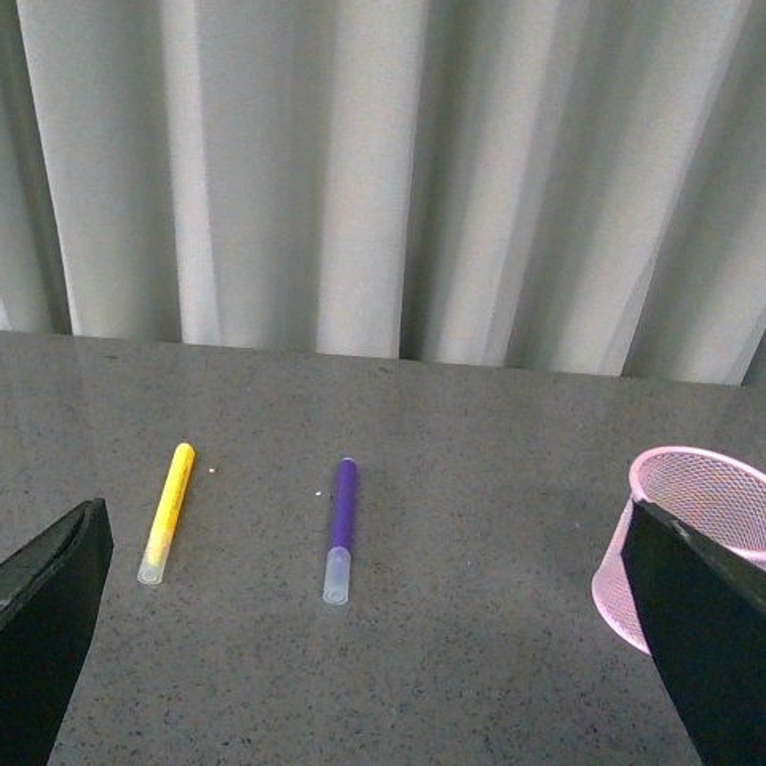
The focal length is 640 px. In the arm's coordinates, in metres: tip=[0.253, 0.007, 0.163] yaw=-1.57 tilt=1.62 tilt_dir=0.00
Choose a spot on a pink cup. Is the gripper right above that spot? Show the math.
Pink cup: pixel (725, 505)
Where the gripper would land: below the image
Gap right in the image ≈ 0.252 m
Gap up in the image ≈ 0.229 m
Image right, in the arm's axes = (cos(yaw), sin(yaw)) = (cos(-1.57), sin(-1.57)) = (0.001, -1.000)
Image up, in the arm's axes = (-sin(yaw), cos(yaw)) = (1.000, 0.001)
Move = gap right × image right + gap up × image up = 0.252 × (0.001, -1.000) + 0.229 × (1.000, 0.001) = (0.229, -0.252) m
New position = tip + move = (0.253, 0.007) + (0.229, -0.252) = (0.482, -0.245) m
Length of the move = √(0.229² + (-0.252)²) = 0.341 m
Lined up (within 0.02 m)? 0.341 ≥ 0.02, so no
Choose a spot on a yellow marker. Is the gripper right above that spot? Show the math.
Yellow marker: pixel (168, 511)
Where the gripper would land: below the image
Gap right in the image ≈ -0.097 m
Gap up in the image ≈ 0.281 m
Image right, in the arm's axes = (cos(yaw), sin(yaw)) = (cos(-1.57), sin(-1.57)) = (0.001, -1.000)
Image up, in the arm's axes = (-sin(yaw), cos(yaw)) = (1.000, 0.001)
Move = gap right × image right + gap up × image up = -0.097 × (0.001, -1.000) + 0.281 × (1.000, 0.001) = (0.281, 0.097) m
New position = tip + move = (0.253, 0.007) + (0.281, 0.097) = (0.534, 0.104) m
Length of the move = √(0.281² + 0.097²) = 0.297 m
Lined up (within 0.02 m)? 0.297 ≥ 0.02, so no
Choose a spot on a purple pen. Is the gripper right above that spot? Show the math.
Purple pen: pixel (339, 529)
Where the gripper would land: below the image
Gap right in the image ≈ 0.023 m
Gap up in the image ≈ 0.272 m
Image right, in the arm's axes = (cos(yaw), sin(yaw)) = (cos(-1.57), sin(-1.57)) = (0.001, -1.000)
Image up, in the arm's axes = (-sin(yaw), cos(yaw)) = (1.000, 0.001)
Move = gap right × image right + gap up × image up = 0.023 × (0.001, -1.000) + 0.272 × (1.000, 0.001) = (0.272, -0.023) m
New position = tip + move = (0.253, 0.007) + (0.272, -0.023) = (0.525, -0.016) m
Length of the move = √(0.272² + (-0.023)²) = 0.273 m
Lined up (within 0.02 m)? 0.273 ≥ 0.02, so no
